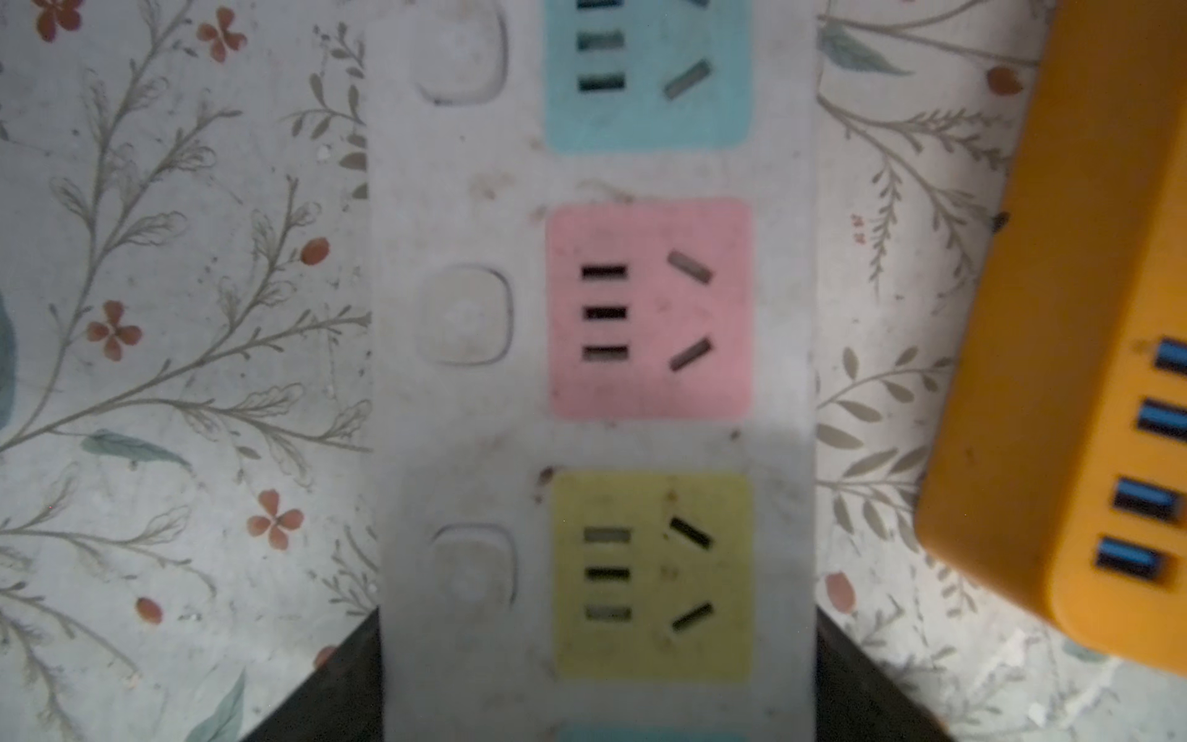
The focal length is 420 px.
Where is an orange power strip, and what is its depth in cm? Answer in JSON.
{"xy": [1053, 508], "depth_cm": 7.0}
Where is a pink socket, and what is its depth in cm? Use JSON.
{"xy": [649, 266], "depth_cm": 6.9}
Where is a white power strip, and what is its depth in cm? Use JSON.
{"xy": [591, 148], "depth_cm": 6.9}
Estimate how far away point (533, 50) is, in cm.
7.0
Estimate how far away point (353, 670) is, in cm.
7.0
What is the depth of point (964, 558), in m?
0.08
